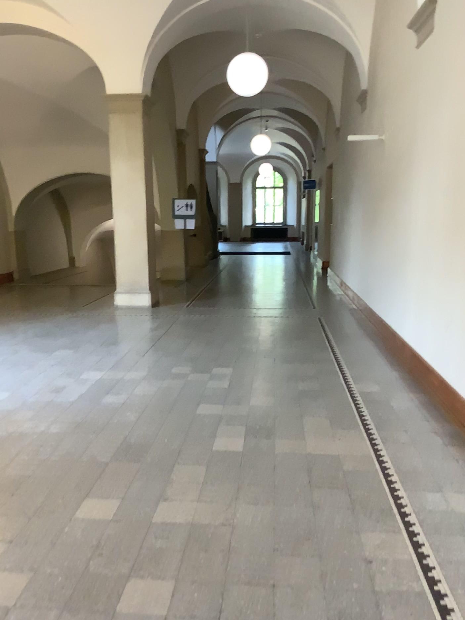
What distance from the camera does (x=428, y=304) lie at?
4.38m

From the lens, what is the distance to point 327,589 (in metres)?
2.16

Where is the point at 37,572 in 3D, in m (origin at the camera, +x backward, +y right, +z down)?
(-2.26, -0.83, 1.12)

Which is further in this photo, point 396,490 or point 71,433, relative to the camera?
point 71,433

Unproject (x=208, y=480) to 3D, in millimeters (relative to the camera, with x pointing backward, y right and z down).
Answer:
(-3043, -140, 982)

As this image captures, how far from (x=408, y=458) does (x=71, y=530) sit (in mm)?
2027

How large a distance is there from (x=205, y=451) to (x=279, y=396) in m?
1.15

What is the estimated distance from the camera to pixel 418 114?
456cm

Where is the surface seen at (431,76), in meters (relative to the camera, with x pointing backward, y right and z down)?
(-4.25, 1.61, -1.89)

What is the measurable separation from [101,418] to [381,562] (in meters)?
2.33

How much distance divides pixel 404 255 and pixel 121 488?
11.0ft

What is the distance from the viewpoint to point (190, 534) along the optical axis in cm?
252

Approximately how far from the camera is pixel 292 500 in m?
2.83

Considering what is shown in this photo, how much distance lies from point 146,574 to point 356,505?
1151 millimetres

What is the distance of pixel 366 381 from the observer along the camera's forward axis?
4749 millimetres

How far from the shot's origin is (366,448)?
11.3ft

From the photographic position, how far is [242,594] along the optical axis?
6.99ft

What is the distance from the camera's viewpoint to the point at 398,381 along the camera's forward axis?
4.70 m

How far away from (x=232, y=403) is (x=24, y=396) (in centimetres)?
175
